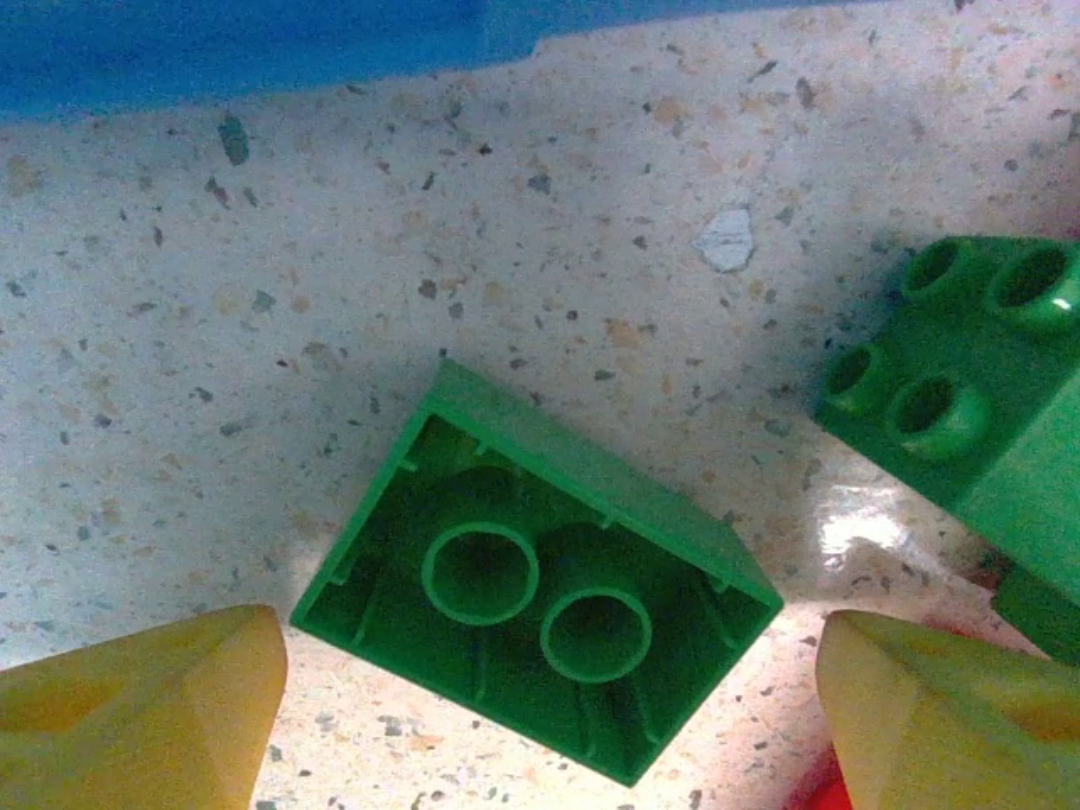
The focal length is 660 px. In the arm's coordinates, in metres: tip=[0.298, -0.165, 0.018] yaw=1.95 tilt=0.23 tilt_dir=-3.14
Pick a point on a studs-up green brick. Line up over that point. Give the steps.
Studs-up green brick: pixel (971, 405)
Spot straight below the gripper: (548, 645)
Offset right in the image ≈ 0.041 m
Offset up in the image ≈ 0.040 m
Image right, in the arm's axes = (cos(yaw), sin(yaw)) = (cos(1.95), sin(1.95)) = (-0.370, 0.929)
Image up, in the arm's axes = (-sin(yaw), cos(yaw)) = (-0.929, -0.370)
Move = offset right * image right + offset up * image up = 0.041 * (-0.370, 0.929) + 0.040 * (-0.929, -0.370) = (-0.052, 0.023) m
New position = tip + move = (0.298, -0.165) + (-0.052, 0.023) = (0.246, -0.142) m
Distance to move = sqrt((-0.052)^2 + 0.023^2) = 0.057 m
Already lined up (within 0.02 m)? 0.057 >= 0.02, so no
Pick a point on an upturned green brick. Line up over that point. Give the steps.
Upturned green brick: pixel (537, 599)
Spot straight below the gripper: (548, 645)
Offset right in the image ≈ -0.002 m
Offset up in the image ≈ 0.012 m
Image right, in the arm's axes = (cos(yaw), sin(yaw)) = (cos(1.95), sin(1.95)) = (-0.370, 0.929)
Image up, in the arm's axes = (-sin(yaw), cos(yaw)) = (-0.929, -0.370)
Move = offset right * image right + offset up * image up = -0.002 * (-0.370, 0.929) + 0.012 * (-0.929, -0.370) = (-0.010, -0.006) m
New position = tip + move = (0.298, -0.165) + (-0.010, -0.006) = (0.288, -0.171) m
Distance to move = sqrt((-0.010)^2 + (-0.006)^2) = 0.012 m
Already lined up (within 0.02 m)? 0.012 < 0.02, so yes
